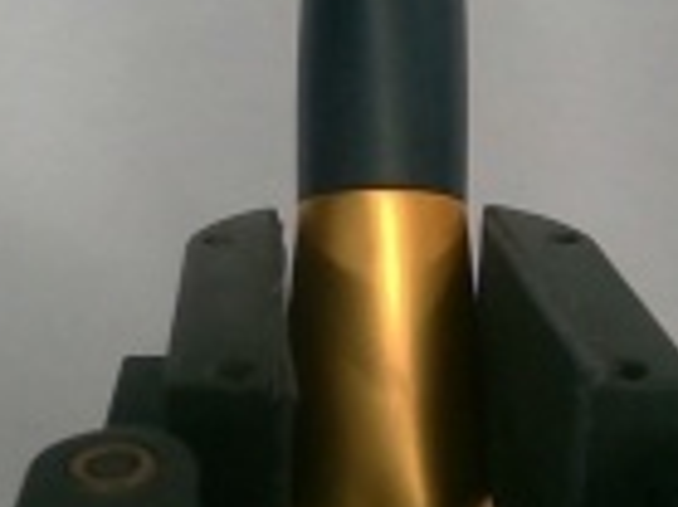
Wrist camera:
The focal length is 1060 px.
Relative to the camera, the point at x=675, y=324 sits at a depth of 17.6 cm.
In this image, the depth of the point at x=348, y=353 is roughly 9.1 cm.
Along the camera's viewing axis, the point at x=460, y=436 is 9.1 cm out.
